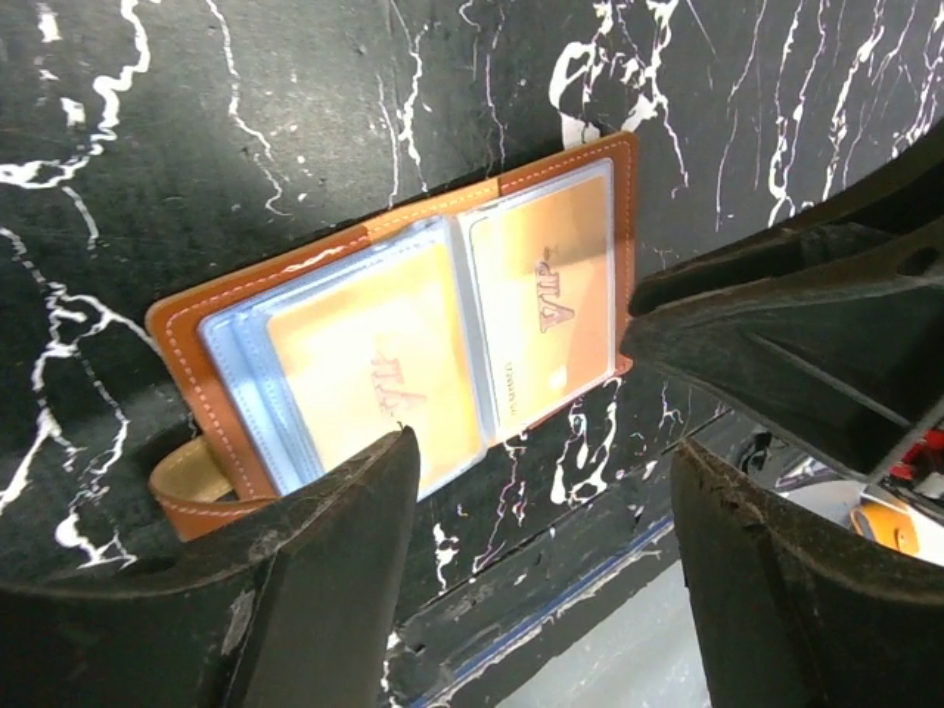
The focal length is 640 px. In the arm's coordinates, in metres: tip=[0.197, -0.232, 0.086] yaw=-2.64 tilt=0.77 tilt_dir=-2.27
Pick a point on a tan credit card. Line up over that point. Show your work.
Tan credit card: at (540, 236)
Going straight down, the gripper lands at: (402, 330)
Error right in the picture ≈ 0.054 m
Error up in the picture ≈ 0.013 m
Picture right, in the arm's axes = (cos(yaw), sin(yaw)) = (cos(-2.64), sin(-2.64)) = (-0.877, -0.481)
Picture up, in the arm's axes = (-sin(yaw), cos(yaw)) = (0.481, -0.877)
Move = error right · picture right + error up · picture up = 0.054 · (-0.877, -0.481) + 0.013 · (0.481, -0.877) = (-0.041, -0.037) m
Target = tip + move = (0.197, -0.232) + (-0.041, -0.037) = (0.156, -0.269) m
Length of the move = √((-0.041)² + (-0.037)²) = 0.055 m
Already lined up (within 0.02 m)? 0.055 ≥ 0.02, so no
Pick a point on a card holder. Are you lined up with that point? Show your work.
Card holder: at (232, 457)
Going straight down, the gripper lands at: (402, 330)
Error right in the picture ≈ -0.054 m
Error up in the picture ≈ -0.021 m
Picture right, in the arm's axes = (cos(yaw), sin(yaw)) = (cos(-2.64), sin(-2.64)) = (-0.877, -0.481)
Picture up, in the arm's axes = (-sin(yaw), cos(yaw)) = (0.481, -0.877)
Move = error right · picture right + error up · picture up = -0.054 · (-0.877, -0.481) + (-0.021) · (0.481, -0.877) = (0.037, 0.044) m
Target = tip + move = (0.197, -0.232) + (0.037, 0.044) = (0.234, -0.188) m
Length of the move = √(0.037² + 0.044²) = 0.057 m
Lined up (within 0.02 m)? 0.057 ≥ 0.02, so no
